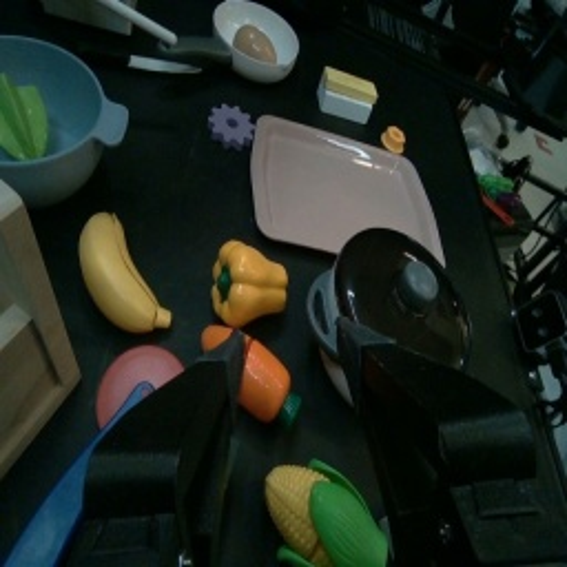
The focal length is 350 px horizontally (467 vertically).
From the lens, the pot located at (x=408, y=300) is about 0.240 m away.
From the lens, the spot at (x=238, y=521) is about 0.240 m away.
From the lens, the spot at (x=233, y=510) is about 0.242 m away.
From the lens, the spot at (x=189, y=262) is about 0.319 m away.
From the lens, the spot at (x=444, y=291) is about 0.265 m away.
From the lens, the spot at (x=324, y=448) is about 0.280 m away.
